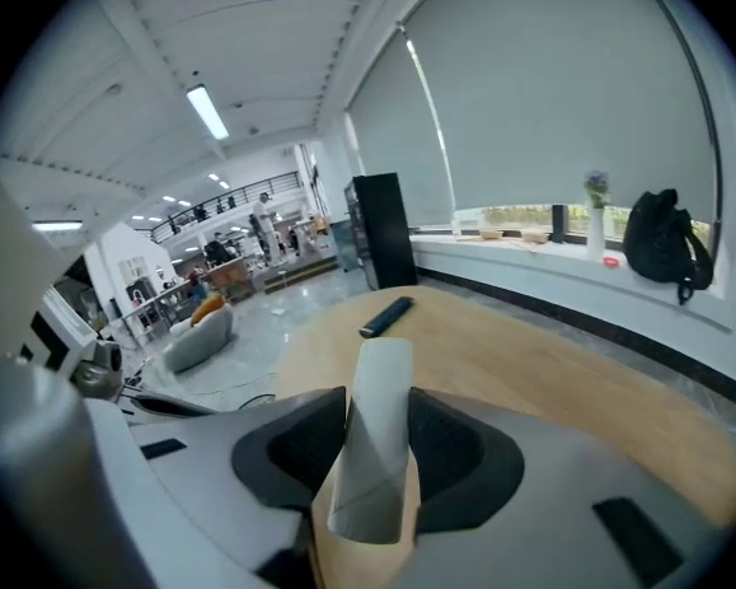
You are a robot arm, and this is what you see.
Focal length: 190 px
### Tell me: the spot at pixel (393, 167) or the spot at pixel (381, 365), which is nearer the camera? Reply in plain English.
Pretty sure it's the spot at pixel (381, 365).

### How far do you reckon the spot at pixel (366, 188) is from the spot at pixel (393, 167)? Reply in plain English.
~96 centimetres

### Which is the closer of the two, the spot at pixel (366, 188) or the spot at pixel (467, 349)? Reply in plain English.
The spot at pixel (467, 349), by the look of it.

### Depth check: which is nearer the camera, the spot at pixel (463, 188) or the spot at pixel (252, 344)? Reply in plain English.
That's the spot at pixel (463, 188).

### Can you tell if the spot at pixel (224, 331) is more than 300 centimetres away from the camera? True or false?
false

